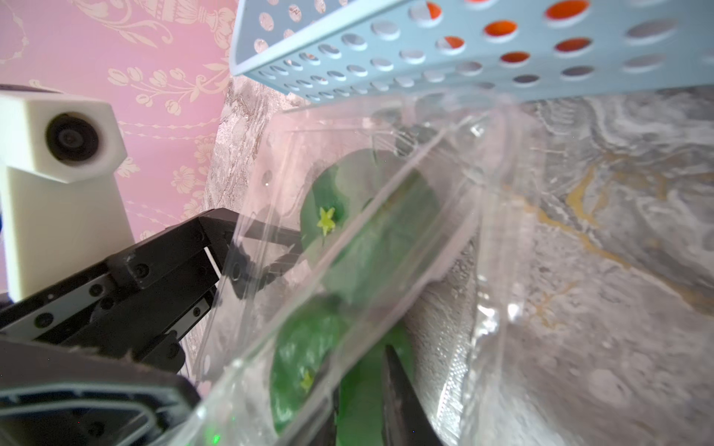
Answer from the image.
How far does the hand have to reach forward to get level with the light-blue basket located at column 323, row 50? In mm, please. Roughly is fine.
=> 81
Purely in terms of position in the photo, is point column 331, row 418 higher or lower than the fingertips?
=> lower
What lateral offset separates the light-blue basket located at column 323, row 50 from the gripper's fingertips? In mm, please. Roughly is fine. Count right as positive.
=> -17
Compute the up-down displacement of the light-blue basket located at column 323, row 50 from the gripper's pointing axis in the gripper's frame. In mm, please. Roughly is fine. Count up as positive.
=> +102
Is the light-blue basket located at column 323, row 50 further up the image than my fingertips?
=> yes
